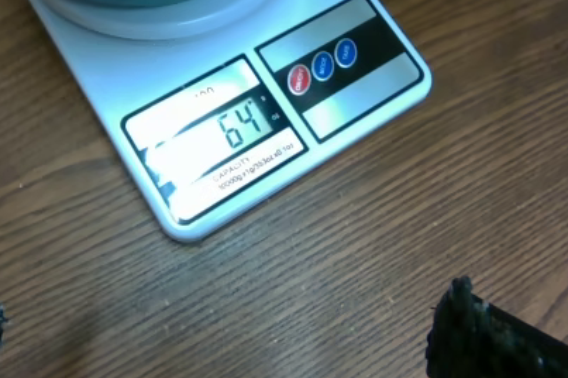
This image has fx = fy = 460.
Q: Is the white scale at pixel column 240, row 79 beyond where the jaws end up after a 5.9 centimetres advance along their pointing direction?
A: Yes.
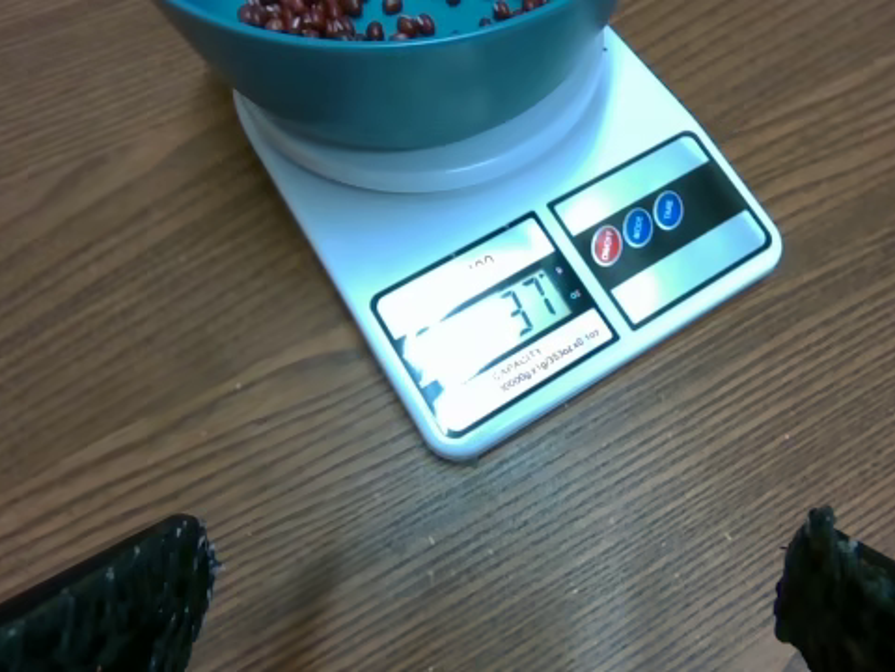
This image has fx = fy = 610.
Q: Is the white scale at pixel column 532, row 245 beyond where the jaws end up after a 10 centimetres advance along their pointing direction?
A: Yes.
